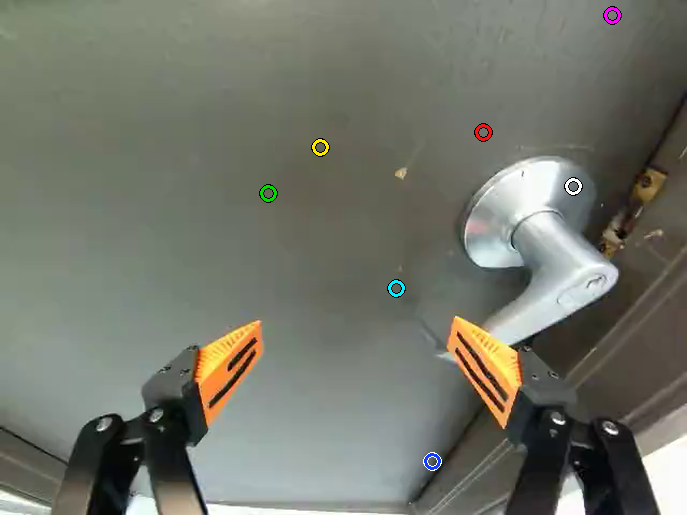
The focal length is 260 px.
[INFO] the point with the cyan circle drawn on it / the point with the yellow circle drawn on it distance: 0.118 m.
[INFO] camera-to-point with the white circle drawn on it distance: 0.153 m.
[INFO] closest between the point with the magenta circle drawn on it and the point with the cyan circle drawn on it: The point with the magenta circle drawn on it.
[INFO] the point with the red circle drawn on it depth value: 0.138 m.
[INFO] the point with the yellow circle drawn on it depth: 0.146 m.
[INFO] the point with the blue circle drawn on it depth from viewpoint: 0.445 m.
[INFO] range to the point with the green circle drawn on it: 0.164 m.
